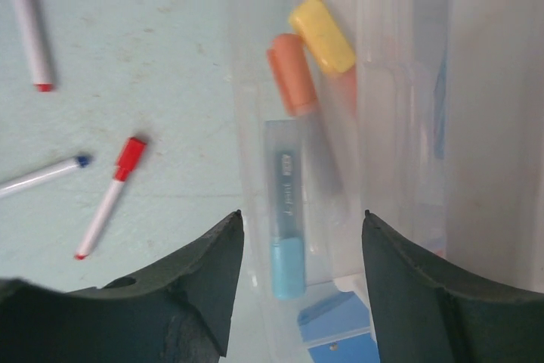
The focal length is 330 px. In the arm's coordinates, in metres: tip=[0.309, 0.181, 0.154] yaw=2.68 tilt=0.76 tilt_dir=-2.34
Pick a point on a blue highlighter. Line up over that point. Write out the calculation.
Blue highlighter: at (282, 147)
Going straight down, the gripper lands at: (279, 193)
Gap right in the image ≈ 0.002 m
Gap up in the image ≈ 0.029 m
Image right, in the arm's axes = (cos(yaw), sin(yaw)) = (cos(2.68), sin(2.68)) = (-0.895, 0.445)
Image up, in the arm's axes = (-sin(yaw), cos(yaw)) = (-0.445, -0.895)
Move = gap right × image right + gap up × image up = 0.002 × (-0.895, 0.445) + 0.029 × (-0.445, -0.895) = (-0.015, -0.025) m
New position = tip + move = (0.309, 0.181) + (-0.015, -0.025) = (0.294, 0.156) m
Length of the move = √((-0.015)² + (-0.025)²) = 0.029 m
Lined up already (within 0.02 m)? 0.029 ≥ 0.02, so no
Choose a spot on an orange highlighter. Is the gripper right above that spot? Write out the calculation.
Orange highlighter: at (286, 58)
Going straight down, the gripper lands at: (279, 193)
Gap right in the image ≈ 0.005 m
Gap up in the image ≈ 0.080 m
Image right, in the arm's axes = (cos(yaw), sin(yaw)) = (cos(2.68), sin(2.68)) = (-0.895, 0.445)
Image up, in the arm's axes = (-sin(yaw), cos(yaw)) = (-0.445, -0.895)
Move = gap right × image right + gap up × image up = 0.005 × (-0.895, 0.445) + 0.080 × (-0.445, -0.895) = (-0.040, -0.069) m
New position = tip + move = (0.309, 0.181) + (-0.040, -0.069) = (0.269, 0.112) m
Length of the move = √((-0.040)² + (-0.069)²) = 0.080 m
Lined up (within 0.02 m)? 0.080 ≥ 0.02, so no
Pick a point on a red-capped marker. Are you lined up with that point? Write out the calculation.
Red-capped marker: at (135, 145)
Going straight down, the gripper lands at: (279, 193)
Gap right in the image ≈ -0.095 m
Gap up in the image ≈ 0.027 m
Image right, in the arm's axes = (cos(yaw), sin(yaw)) = (cos(2.68), sin(2.68)) = (-0.895, 0.445)
Image up, in the arm's axes = (-sin(yaw), cos(yaw)) = (-0.445, -0.895)
Move = gap right × image right + gap up × image up = -0.095 × (-0.895, 0.445) + 0.027 × (-0.445, -0.895) = (0.073, -0.066) m
New position = tip + move = (0.309, 0.181) + (0.073, -0.066) = (0.382, 0.115) m
Length of the move = √(0.073² + (-0.066)²) = 0.098 m
Lined up (within 0.02 m)? 0.098 ≥ 0.02, so no
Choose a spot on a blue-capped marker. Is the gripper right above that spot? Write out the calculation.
Blue-capped marker: at (60, 169)
Going straight down, the gripper lands at: (279, 193)
Gap right in the image ≈ -0.148 m
Gap up in the image ≈ 0.010 m
Image right, in the arm's axes = (cos(yaw), sin(yaw)) = (cos(2.68), sin(2.68)) = (-0.895, 0.445)
Image up, in the arm's axes = (-sin(yaw), cos(yaw)) = (-0.445, -0.895)
Move = gap right × image right + gap up × image up = -0.148 × (-0.895, 0.445) + 0.010 × (-0.445, -0.895) = (0.128, -0.075) m
New position = tip + move = (0.309, 0.181) + (0.128, -0.075) = (0.437, 0.106) m
Length of the move = √(0.128² + (-0.075)²) = 0.148 m
Lined up (within 0.02 m)? 0.148 ≥ 0.02, so no
